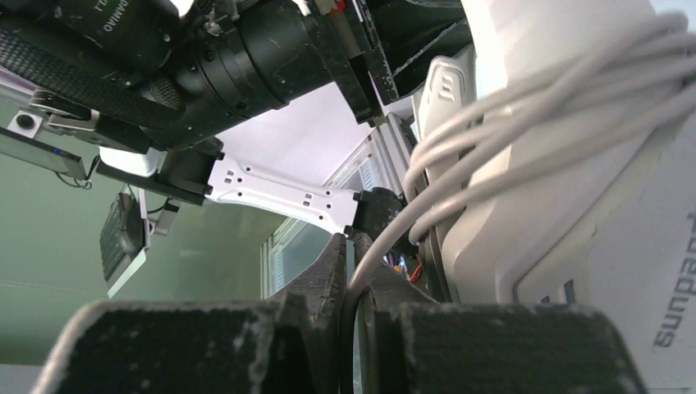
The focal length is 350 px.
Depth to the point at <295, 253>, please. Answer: 909 millimetres
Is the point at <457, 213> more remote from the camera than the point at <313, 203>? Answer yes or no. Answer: no
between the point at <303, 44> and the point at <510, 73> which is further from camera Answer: the point at <303, 44>
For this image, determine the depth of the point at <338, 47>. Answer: 154 millimetres
